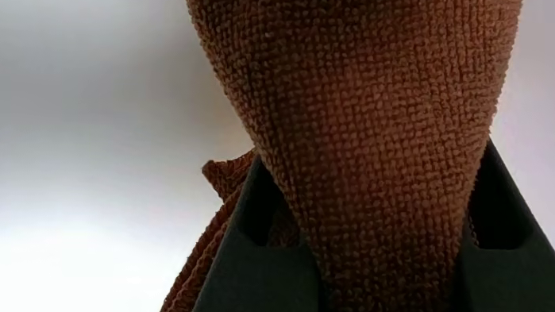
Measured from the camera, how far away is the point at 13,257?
27.6cm

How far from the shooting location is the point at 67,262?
287 millimetres

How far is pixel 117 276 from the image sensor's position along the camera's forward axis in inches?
11.77

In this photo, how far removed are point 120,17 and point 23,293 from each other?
0.152 m

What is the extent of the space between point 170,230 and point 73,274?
55 mm

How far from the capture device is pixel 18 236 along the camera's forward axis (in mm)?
277

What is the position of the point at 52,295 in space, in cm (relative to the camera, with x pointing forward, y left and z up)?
(28.5, 11.6, -7.2)

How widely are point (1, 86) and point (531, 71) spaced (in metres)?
0.302

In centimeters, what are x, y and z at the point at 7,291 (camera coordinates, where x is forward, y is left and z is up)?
(27.6, 13.4, -6.7)

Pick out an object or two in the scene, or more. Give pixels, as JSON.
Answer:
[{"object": "towel", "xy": [356, 17]}]

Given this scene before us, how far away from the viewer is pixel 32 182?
0.909 ft

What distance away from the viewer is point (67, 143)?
282mm

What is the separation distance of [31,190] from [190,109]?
0.093 m

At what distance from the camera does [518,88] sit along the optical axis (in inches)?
12.66

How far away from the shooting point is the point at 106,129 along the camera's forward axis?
29.0cm
